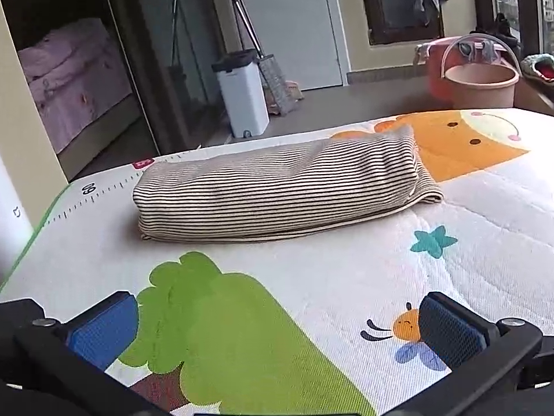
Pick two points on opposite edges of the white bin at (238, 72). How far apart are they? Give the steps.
Physical size ≈ 19.5 cm
Opposite edges: (224, 100), (262, 89)
Size in the image = √((262 - 224)² + (100 - 89)²) = 40 px
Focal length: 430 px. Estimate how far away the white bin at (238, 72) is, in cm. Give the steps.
Depth = focal length · physical size / size in the image = 430 · 19.5 / 40 = 209.6 cm
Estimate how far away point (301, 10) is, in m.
2.271
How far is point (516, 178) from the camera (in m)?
0.411
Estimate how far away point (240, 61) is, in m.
1.912
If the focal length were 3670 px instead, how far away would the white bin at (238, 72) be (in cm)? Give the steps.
Depth = focal length · physical size / size in the image = 3670 · 19.5 / 40 = 1789.1 cm
